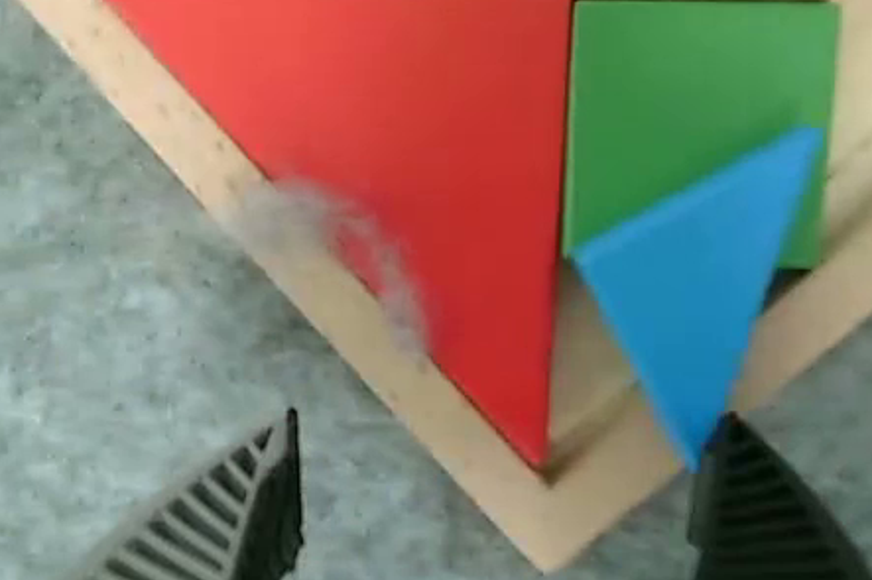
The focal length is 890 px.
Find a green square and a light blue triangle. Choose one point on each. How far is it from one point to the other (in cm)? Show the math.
Green square: pixel (684, 83), depth ≈ 12.2 cm
Light blue triangle: pixel (680, 276), depth ≈ 11.7 cm
Difference across the image ≈ 2.7 cm
Depth difference = 12.2 - 11.7 = 0.5 cm
Distance = √(difference across the image² + depth difference²) = √(2.7² + 0.5²) = 2.7 cm
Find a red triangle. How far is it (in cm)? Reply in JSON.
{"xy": [412, 99], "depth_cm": 12.6}
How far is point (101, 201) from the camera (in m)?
0.14
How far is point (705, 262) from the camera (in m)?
0.12
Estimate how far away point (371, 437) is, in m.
0.14
